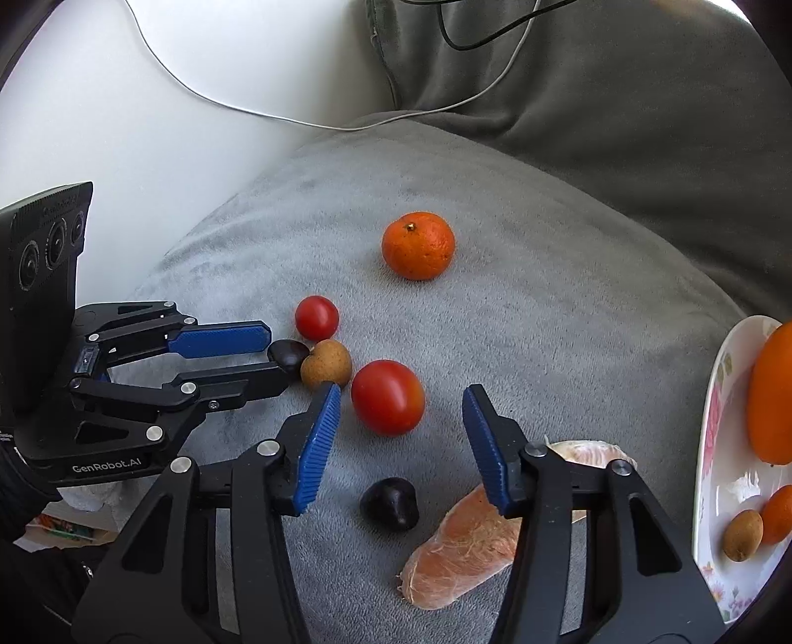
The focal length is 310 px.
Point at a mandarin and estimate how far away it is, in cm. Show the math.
Position in the image: (419, 245)
Endpoints: (381, 246), (455, 246)
Size in pixels = 455 − 381 = 74 px
Actual size ≈ 4.1 cm
Depth = focal length × actual size / size in pixels = 310 × 4.1 / 74 = 17.2 cm
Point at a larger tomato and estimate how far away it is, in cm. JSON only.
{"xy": [389, 397], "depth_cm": 11.7}
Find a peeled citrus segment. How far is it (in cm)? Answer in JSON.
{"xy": [461, 545], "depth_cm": 8.4}
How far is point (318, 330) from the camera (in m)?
0.159
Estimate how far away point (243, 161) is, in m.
0.283
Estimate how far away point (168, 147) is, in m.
0.212
